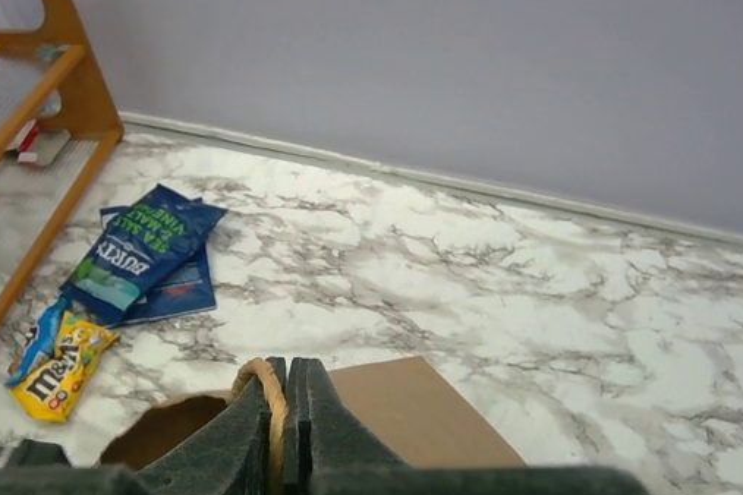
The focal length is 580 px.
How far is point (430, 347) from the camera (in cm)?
60.4
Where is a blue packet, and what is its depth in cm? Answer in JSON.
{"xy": [145, 242], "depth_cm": 68.1}
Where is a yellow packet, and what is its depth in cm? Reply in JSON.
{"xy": [47, 394], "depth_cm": 57.9}
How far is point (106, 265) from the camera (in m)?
0.67
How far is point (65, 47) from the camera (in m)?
0.76
